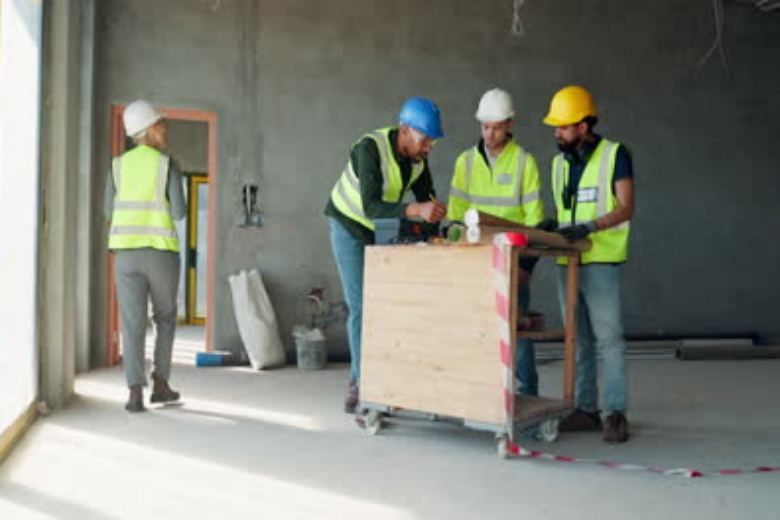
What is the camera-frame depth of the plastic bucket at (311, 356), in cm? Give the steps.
Edges: (295, 352), (327, 352)
Physical size across the view ~ 26.1 cm
Size in the image = 327 - 295 = 32 px
Focal length ~ 740 px
Depth = focal length * physical size / size in the image = 740 * 26.1 / 32 = 603.6 cm
